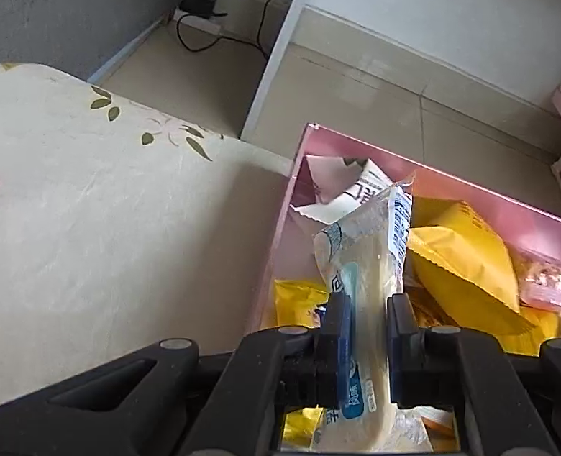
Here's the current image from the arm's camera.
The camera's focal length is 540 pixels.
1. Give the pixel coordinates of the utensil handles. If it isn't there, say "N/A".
N/A
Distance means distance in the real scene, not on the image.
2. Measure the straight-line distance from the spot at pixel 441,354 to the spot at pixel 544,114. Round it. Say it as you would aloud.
One hundred twenty-six centimetres.
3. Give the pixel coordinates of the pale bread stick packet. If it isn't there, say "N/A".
364,297
